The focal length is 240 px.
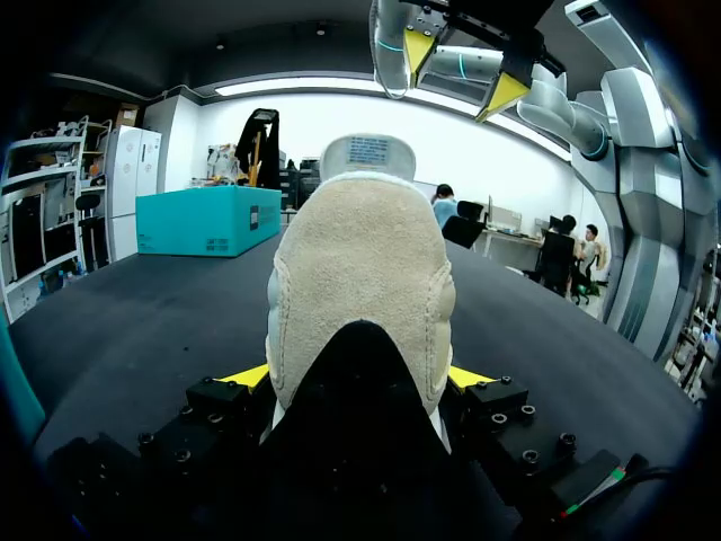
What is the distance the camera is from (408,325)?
0.08m

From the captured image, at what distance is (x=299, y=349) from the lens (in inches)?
3.02

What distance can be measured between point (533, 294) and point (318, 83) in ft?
10.88

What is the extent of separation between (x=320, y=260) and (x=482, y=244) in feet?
11.17

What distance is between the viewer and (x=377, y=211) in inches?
3.14

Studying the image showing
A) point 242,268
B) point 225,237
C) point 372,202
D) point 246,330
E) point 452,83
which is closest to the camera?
point 372,202

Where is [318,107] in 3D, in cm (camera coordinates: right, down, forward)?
(-55.4, -230.9, 264.1)

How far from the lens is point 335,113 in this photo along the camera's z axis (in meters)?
2.68

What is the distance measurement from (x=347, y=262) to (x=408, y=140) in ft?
11.10

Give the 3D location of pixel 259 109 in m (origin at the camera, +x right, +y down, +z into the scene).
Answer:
(-1.005, -1.688, 1.833)

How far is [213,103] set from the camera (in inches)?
97.10

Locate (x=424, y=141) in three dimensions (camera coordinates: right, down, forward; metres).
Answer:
(0.905, -1.862, 2.833)

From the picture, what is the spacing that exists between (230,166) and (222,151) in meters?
0.29

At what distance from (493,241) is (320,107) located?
327.4 centimetres

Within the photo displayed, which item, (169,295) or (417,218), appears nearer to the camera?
(417,218)

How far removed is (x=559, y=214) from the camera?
10.437 ft

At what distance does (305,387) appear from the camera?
6.8 cm

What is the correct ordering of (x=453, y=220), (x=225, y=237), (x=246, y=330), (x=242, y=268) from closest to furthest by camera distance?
(x=246, y=330) < (x=242, y=268) < (x=225, y=237) < (x=453, y=220)

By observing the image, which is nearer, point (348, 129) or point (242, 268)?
point (242, 268)

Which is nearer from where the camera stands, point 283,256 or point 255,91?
point 283,256

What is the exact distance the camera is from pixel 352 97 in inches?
102.93

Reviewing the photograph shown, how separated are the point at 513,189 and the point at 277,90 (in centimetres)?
385.9

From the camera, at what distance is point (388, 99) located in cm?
263.6
